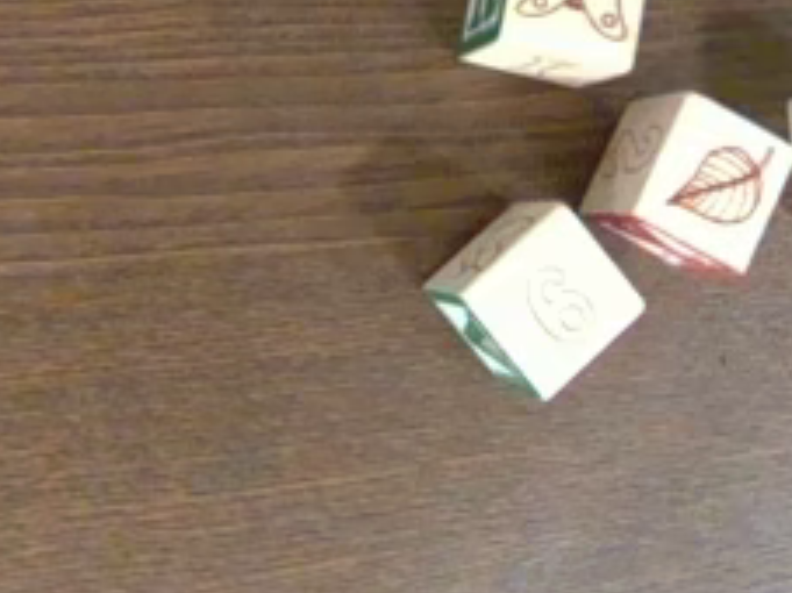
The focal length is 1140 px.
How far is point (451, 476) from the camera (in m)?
0.264
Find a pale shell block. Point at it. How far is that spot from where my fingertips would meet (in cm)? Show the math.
Where the fingertips would meet: at (296, 572), depth ≈ 9.5 cm
Pale shell block: at (539, 305), depth ≈ 23.7 cm
Ahead = object depth − fingertip depth = 23.7 − 9.5 = 14.2 cm
Right of the fingertips ≈ 4.9 cm
Down from the fingertips ≈ -0.6 cm
Straight-line distance = √(ahead² + right² + down²) = √(14.2² + 4.9² + (-0.6)²) = 15.0 cm
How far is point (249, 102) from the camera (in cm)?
26.0
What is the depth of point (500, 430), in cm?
26.6
